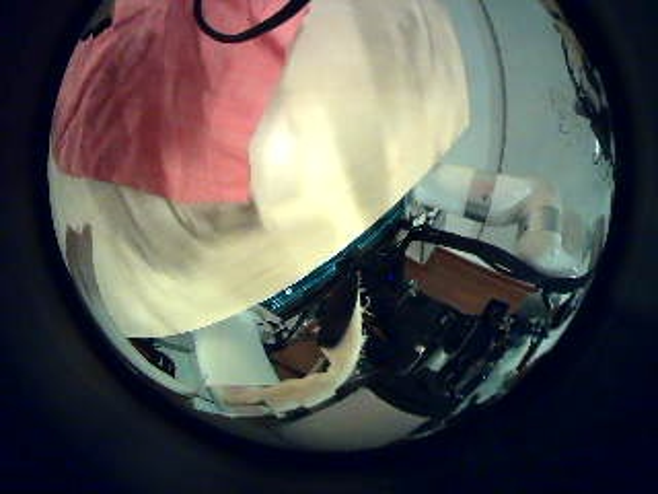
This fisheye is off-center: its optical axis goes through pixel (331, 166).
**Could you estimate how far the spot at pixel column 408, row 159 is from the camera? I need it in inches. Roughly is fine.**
8in

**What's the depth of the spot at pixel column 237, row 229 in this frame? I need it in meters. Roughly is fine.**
0.10m

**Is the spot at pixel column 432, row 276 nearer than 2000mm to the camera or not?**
Yes

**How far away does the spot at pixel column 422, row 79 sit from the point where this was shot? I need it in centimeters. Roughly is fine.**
20cm

